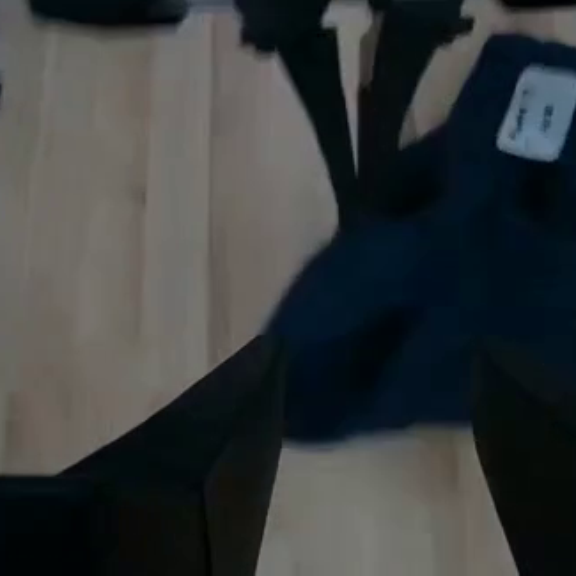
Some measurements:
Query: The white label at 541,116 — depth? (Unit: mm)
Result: Around 321 mm
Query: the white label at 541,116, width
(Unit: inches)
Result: Around 1.4 in
